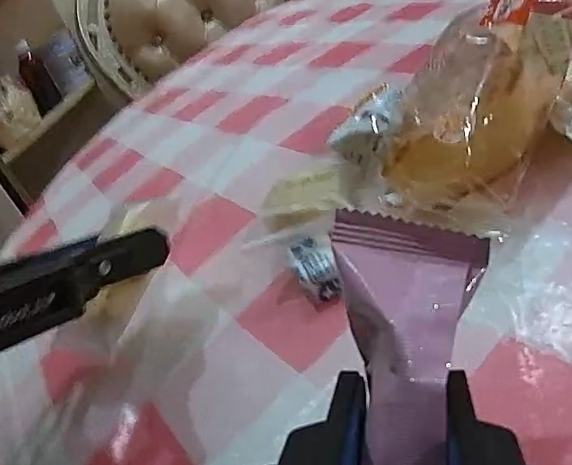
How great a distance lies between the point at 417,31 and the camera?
0.434m

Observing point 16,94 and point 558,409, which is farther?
point 16,94

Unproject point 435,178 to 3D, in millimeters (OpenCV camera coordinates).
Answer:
(62, -23, 202)

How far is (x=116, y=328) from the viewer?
0.208 metres

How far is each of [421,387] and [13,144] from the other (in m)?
0.930

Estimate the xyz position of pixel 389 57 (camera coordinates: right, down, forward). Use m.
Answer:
(0.084, -0.152, 0.404)

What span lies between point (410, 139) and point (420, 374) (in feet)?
0.428

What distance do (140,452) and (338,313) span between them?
10.6 cm

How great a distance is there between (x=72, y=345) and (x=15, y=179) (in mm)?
753

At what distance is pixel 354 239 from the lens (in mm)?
123

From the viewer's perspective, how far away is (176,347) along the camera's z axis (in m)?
0.236

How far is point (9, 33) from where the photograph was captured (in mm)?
906

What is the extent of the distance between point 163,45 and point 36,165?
380 millimetres

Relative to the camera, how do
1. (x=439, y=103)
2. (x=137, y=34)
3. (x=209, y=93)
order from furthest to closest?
1. (x=137, y=34)
2. (x=209, y=93)
3. (x=439, y=103)

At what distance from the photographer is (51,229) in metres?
0.457

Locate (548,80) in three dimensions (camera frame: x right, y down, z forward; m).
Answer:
(0.117, -0.072, 0.199)

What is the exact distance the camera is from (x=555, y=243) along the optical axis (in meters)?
0.176

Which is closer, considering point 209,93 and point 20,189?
point 209,93

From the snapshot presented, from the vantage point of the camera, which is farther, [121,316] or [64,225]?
[64,225]

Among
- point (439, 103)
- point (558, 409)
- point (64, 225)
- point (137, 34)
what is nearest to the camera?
point (558, 409)

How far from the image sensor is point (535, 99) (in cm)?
19.6

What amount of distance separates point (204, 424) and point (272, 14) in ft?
2.366

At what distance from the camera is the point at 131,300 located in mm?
217
